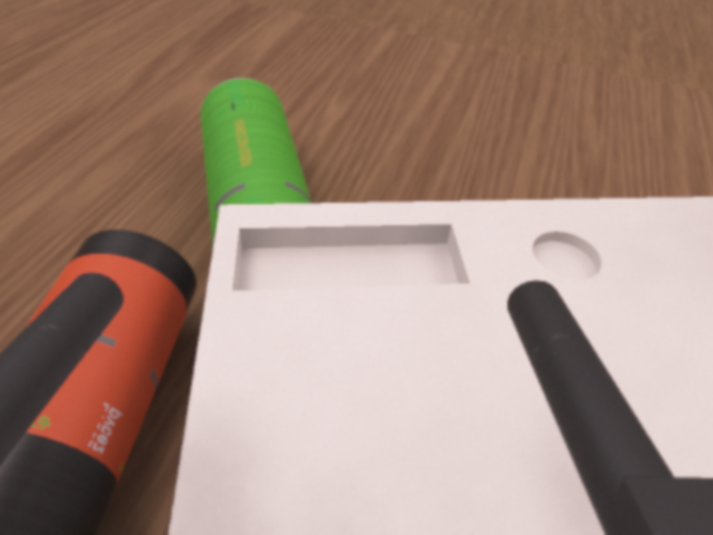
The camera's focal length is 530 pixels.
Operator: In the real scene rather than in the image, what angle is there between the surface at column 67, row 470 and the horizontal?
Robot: Approx. 49 degrees.
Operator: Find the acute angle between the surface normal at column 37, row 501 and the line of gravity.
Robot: Approx. 47 degrees.
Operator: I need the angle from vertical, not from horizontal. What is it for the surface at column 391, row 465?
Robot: Approx. 90 degrees.
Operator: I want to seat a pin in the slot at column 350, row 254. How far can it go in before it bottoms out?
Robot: Approx. 0.011 m.
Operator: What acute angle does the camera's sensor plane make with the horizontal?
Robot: Approx. 43 degrees.
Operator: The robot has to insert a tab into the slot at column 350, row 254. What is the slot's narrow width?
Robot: Approx. 0.031 m.
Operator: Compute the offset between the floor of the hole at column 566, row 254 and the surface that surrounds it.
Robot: Approx. 0.006 m.
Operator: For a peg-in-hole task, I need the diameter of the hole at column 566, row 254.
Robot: Approx. 0.026 m.
